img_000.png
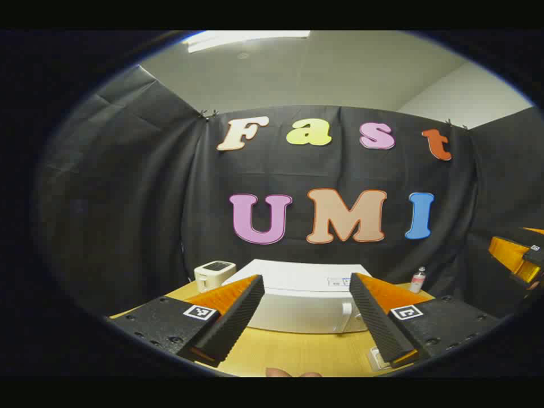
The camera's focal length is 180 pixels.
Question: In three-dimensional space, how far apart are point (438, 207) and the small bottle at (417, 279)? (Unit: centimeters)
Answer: 36.5

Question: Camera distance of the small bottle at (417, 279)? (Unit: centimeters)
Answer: 43.9

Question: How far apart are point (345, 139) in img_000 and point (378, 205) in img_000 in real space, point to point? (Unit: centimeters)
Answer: 33.1

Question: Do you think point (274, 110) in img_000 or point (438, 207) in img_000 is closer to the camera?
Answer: point (438, 207) in img_000

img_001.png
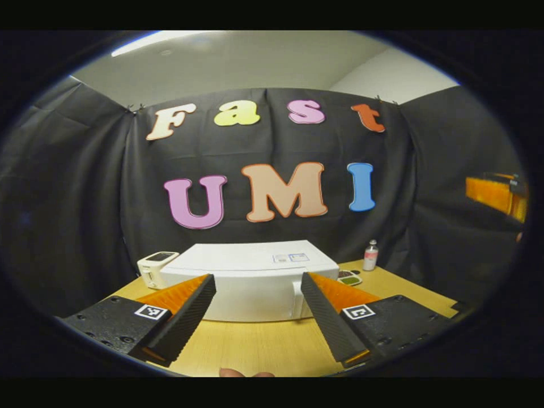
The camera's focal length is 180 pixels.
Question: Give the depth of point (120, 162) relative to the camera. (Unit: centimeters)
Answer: 64.4

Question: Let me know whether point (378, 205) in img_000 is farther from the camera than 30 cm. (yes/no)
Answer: Yes

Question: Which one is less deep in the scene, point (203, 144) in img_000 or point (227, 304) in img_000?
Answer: point (227, 304) in img_000

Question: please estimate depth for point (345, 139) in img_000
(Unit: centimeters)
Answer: 64.5

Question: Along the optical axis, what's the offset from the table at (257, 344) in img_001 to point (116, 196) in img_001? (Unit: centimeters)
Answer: 41.2

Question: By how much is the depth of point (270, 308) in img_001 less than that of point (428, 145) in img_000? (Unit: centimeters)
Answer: 23.2

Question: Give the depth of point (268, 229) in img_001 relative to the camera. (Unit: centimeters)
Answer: 69.4

